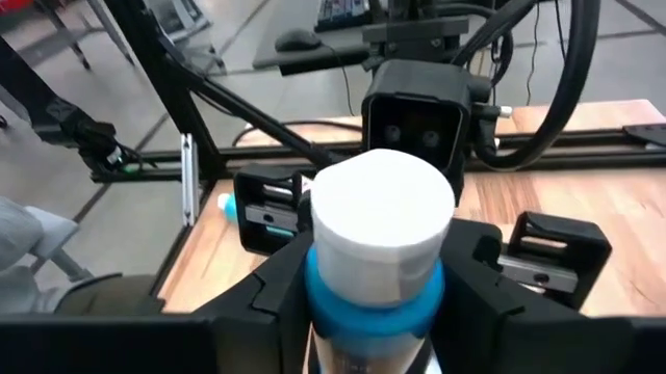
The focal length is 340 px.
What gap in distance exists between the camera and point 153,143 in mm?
2353

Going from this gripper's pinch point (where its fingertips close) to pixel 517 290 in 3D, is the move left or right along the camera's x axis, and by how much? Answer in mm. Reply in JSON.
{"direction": "right", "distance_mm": 27}

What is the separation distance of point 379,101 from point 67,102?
0.675 meters

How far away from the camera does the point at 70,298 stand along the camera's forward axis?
726 millimetres

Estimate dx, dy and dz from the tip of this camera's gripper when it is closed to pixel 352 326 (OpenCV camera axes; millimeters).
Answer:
(-6, 12, -35)

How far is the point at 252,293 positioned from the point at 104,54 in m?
4.868

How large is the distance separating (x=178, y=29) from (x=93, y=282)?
2732mm

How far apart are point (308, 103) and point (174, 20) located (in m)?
1.475

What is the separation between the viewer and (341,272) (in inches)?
2.70

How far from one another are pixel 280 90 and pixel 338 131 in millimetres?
2070

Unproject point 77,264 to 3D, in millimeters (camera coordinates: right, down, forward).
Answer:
(-716, 213, 934)

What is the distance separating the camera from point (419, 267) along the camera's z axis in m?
0.067

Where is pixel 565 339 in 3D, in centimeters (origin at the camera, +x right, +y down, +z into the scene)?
(3.1, 2.0, 4.5)

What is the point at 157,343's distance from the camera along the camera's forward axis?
0.035 meters

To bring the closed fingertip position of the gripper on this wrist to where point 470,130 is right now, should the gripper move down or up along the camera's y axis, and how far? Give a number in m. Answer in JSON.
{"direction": "up", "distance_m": 0.046}

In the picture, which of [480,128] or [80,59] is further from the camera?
[80,59]

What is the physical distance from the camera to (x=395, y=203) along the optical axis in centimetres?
7.0

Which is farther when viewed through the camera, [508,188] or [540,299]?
[508,188]

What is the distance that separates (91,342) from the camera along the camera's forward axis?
1.38 inches

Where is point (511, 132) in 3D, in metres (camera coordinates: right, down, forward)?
(0.310, -0.097, 0.582)

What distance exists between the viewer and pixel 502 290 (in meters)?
0.067

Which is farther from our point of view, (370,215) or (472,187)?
(472,187)

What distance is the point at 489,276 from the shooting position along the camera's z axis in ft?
0.240

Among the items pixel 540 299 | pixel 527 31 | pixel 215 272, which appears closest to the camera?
pixel 540 299

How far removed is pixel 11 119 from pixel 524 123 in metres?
4.029

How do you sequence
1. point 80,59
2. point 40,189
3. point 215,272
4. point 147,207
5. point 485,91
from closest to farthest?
point 485,91
point 215,272
point 147,207
point 40,189
point 80,59

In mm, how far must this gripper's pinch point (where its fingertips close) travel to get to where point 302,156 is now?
524
